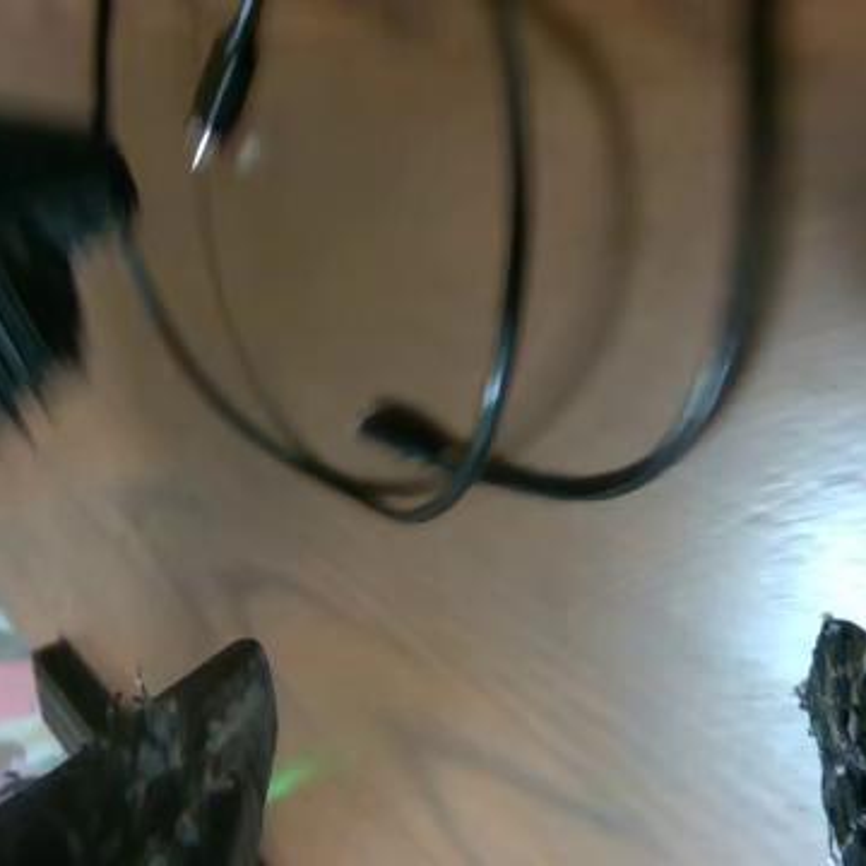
Looking at this wrist-camera photo, should the end effector go up or down to be pointed right at the black plug seen at column 227, row 75?

up

The black plug seen at column 227, row 75 — how far ahead of the fingertips along the approach axis (centimeters)?

19.6

Quick one: is the black plug seen at column 227, row 75 leftward of the tool tip? Return a boolean.

True

